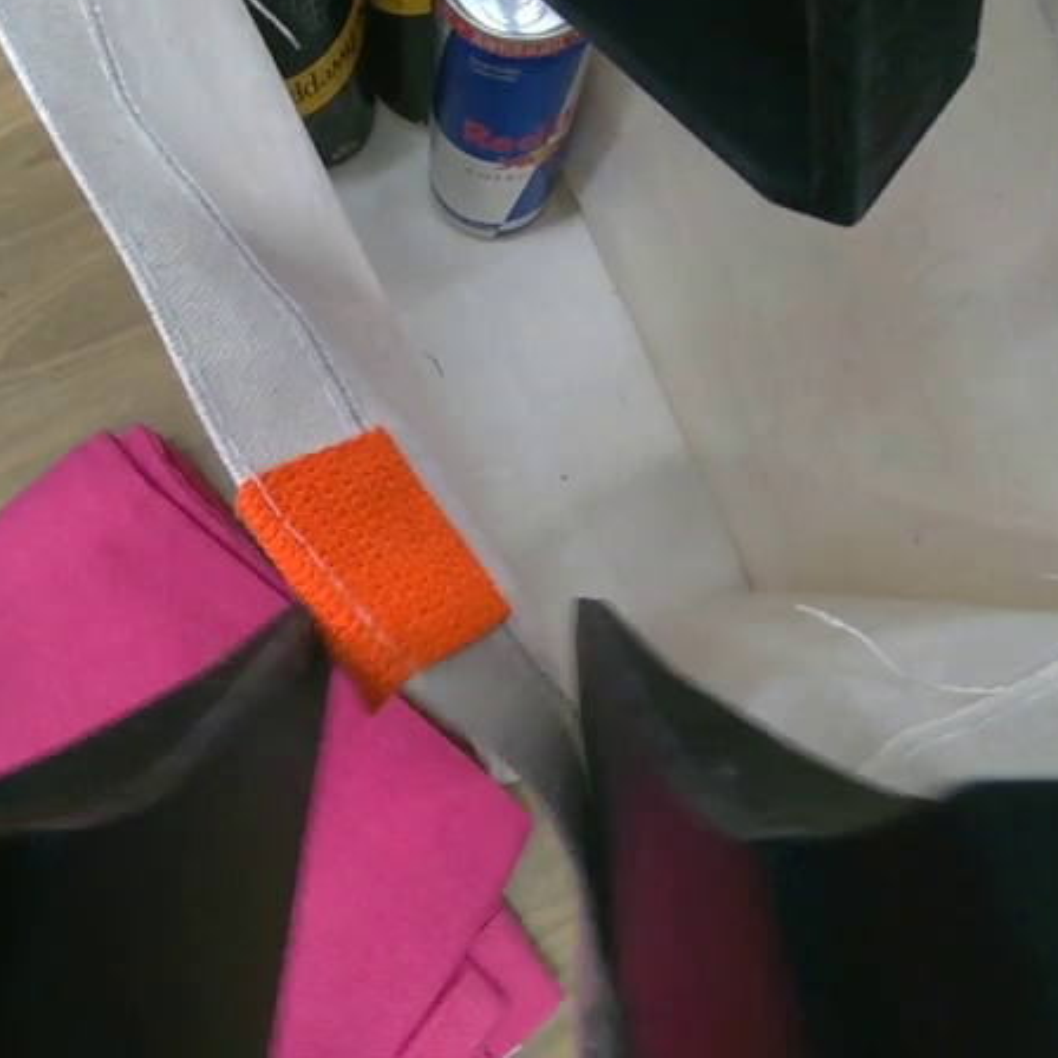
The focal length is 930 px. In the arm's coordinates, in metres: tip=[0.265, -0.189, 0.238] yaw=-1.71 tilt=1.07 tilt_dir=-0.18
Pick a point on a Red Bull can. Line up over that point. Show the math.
Red Bull can: pixel (513, 64)
Going straight down, the gripper lands at: (438, 660)
Gap right in the image ≈ 0.020 m
Gap up in the image ≈ 0.171 m
Image right, in the arm's axes = (cos(yaw), sin(yaw)) = (cos(-1.71), sin(-1.71)) = (-0.139, -0.990)
Image up, in the arm's axes = (-sin(yaw), cos(yaw)) = (0.990, -0.139)
Move = gap right × image right + gap up × image up = 0.020 × (-0.139, -0.990) + 0.171 × (0.990, -0.139) = (0.167, -0.044) m
New position = tip + move = (0.265, -0.189) + (0.167, -0.044) = (0.432, -0.233) m
Length of the move = √(0.167² + (-0.044)²) = 0.173 m
Lined up to begin with (within 0.02 m)? 0.173 ≥ 0.02, so no
